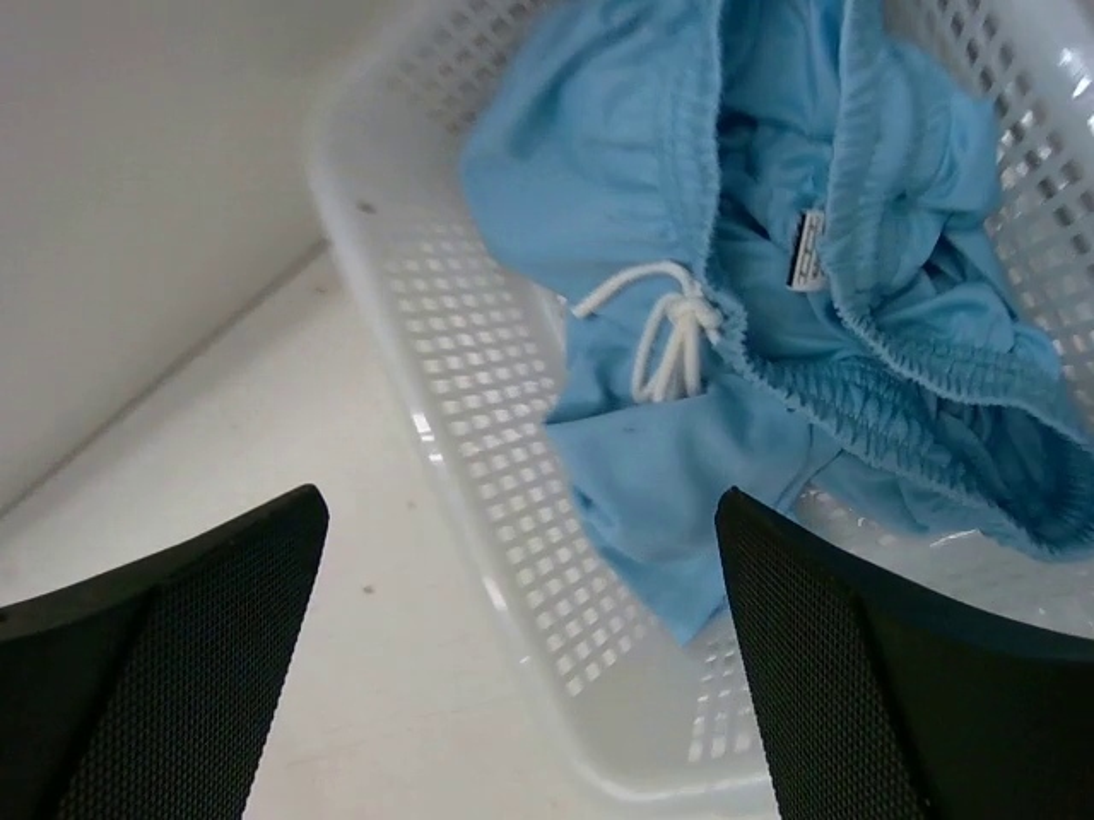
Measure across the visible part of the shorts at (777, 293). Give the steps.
Actual size ≈ 19.3 cm
Opposite edges: (567, 357), (984, 232)
Size in the image = √((984 − 567)² + (357 − 232)²) = 435 px
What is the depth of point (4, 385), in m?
0.404
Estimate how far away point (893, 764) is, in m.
0.074
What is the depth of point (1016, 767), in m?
0.058
